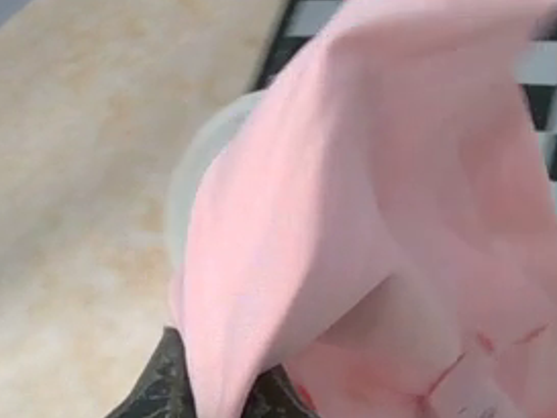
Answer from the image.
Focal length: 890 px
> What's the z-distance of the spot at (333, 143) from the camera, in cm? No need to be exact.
Approximately 12 centimeters.
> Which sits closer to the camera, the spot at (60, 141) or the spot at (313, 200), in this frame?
The spot at (313, 200).
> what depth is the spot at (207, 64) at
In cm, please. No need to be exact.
Approximately 74 centimeters.
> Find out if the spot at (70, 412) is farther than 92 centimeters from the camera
No.
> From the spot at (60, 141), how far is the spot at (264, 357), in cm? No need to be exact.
Approximately 68 centimeters.
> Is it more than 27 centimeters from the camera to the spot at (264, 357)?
No.
